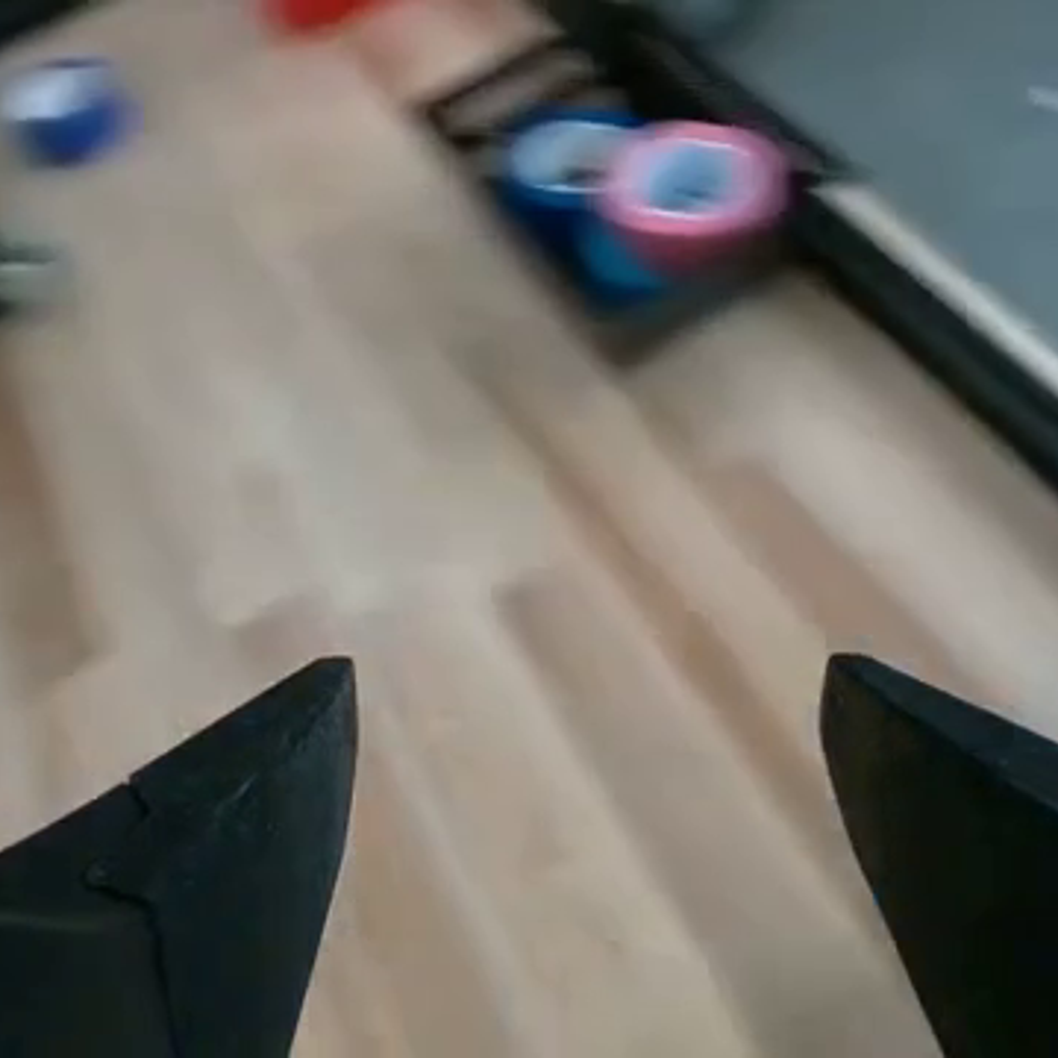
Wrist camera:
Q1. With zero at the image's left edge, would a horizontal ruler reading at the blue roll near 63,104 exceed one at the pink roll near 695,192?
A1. no

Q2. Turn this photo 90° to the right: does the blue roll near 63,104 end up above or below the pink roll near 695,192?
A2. above

